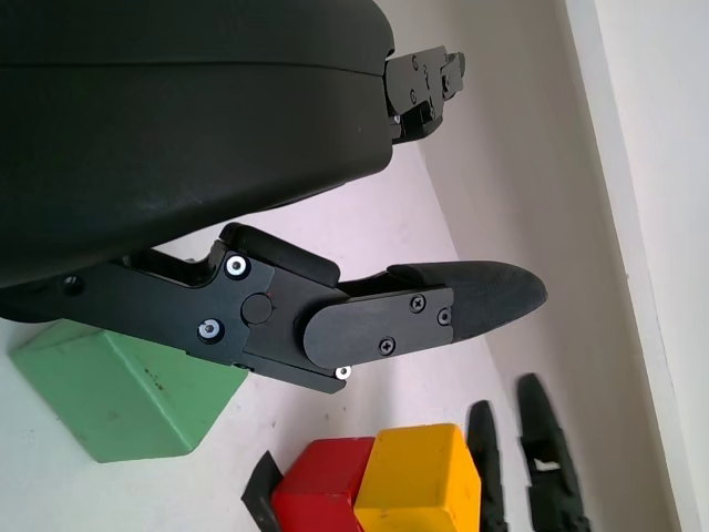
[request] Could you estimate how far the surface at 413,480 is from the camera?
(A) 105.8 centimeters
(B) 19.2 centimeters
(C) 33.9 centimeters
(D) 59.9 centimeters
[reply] (B) 19.2 centimeters
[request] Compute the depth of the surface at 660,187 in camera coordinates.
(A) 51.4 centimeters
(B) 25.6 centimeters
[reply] (A) 51.4 centimeters
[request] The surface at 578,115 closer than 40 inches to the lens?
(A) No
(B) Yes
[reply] (B) Yes
